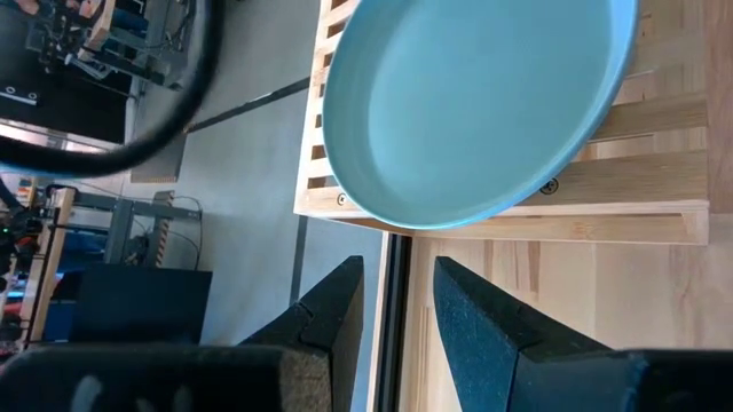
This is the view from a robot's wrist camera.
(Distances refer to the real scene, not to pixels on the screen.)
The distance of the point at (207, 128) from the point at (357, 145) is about 3.10 m.
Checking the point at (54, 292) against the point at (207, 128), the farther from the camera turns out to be the point at (207, 128).
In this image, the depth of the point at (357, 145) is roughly 0.25 m.
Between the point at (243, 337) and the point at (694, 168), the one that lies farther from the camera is the point at (243, 337).
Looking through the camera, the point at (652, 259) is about 0.27 m away.
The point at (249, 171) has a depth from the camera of 2.43 m.
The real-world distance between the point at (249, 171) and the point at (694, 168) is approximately 2.48 m.
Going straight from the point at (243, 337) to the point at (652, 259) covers 2.18 m.
